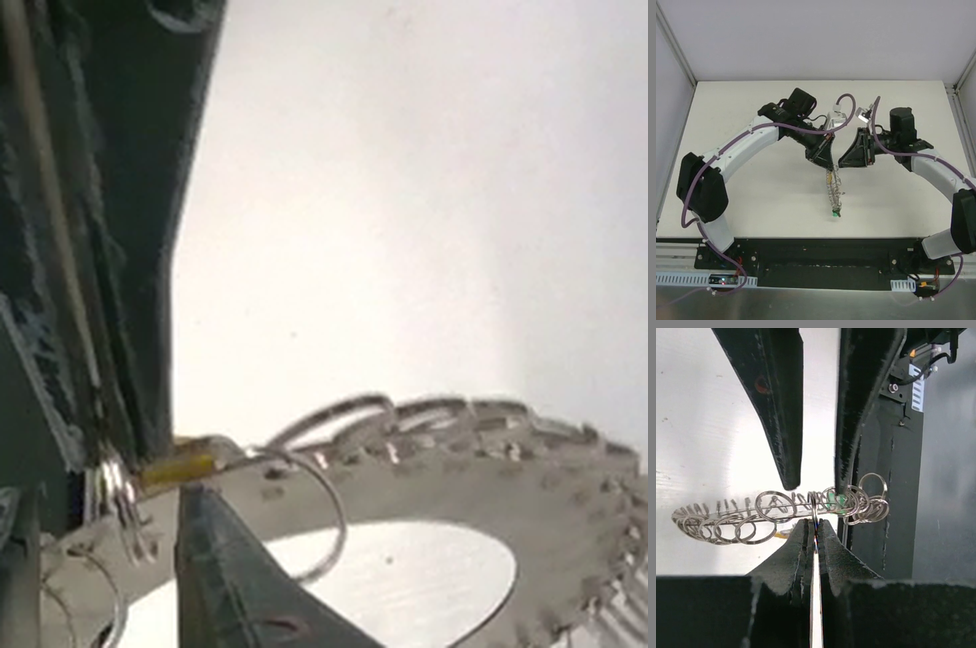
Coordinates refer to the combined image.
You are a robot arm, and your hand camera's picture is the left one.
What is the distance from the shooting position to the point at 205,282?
447 millimetres

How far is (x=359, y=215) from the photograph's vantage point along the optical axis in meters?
0.421

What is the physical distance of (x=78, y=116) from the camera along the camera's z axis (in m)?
0.125

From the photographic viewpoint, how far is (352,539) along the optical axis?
360 millimetres

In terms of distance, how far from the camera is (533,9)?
1.384ft

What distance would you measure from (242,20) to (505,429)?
0.363 metres

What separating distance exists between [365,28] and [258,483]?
325mm

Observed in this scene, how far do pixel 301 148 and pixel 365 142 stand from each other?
0.093 ft

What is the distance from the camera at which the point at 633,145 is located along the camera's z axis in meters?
0.376

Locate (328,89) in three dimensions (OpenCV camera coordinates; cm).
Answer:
(-0.1, -9.0, 45.9)

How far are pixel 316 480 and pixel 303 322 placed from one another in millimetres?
240

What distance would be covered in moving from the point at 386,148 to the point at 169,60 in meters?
0.312

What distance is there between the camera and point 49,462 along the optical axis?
17.68 inches

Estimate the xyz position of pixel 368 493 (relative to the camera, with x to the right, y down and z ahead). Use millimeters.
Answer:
(6, 26, 179)

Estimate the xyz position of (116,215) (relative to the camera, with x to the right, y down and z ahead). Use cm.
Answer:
(-2.5, -1.3, 13.4)

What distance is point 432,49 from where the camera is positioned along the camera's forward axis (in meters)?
0.439

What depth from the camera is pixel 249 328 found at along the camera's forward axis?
424 mm
